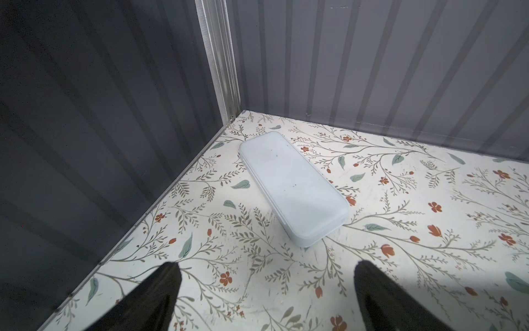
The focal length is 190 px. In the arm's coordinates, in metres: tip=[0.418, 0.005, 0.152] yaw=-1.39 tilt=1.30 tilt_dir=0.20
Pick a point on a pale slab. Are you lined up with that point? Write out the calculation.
Pale slab: at (292, 186)
Where the gripper would land if lowered straight down: (273, 326)
Error right in the picture ≈ 0.034 m
Error up in the picture ≈ 0.145 m
Picture right, in the arm's axes = (cos(yaw), sin(yaw)) = (cos(-1.39), sin(-1.39)) = (0.180, -0.984)
Picture up, in the arm's axes = (-sin(yaw), cos(yaw)) = (0.984, 0.180)
Move = error right * picture right + error up * picture up = 0.034 * (0.180, -0.984) + 0.145 * (0.984, 0.180) = (0.149, -0.007) m
New position = tip + move = (0.418, 0.005) + (0.149, -0.007) = (0.567, -0.002) m
Distance to move = sqrt(0.149^2 + (-0.007)^2) = 0.149 m
Lined up (within 0.02 m)? 0.149 >= 0.02, so no
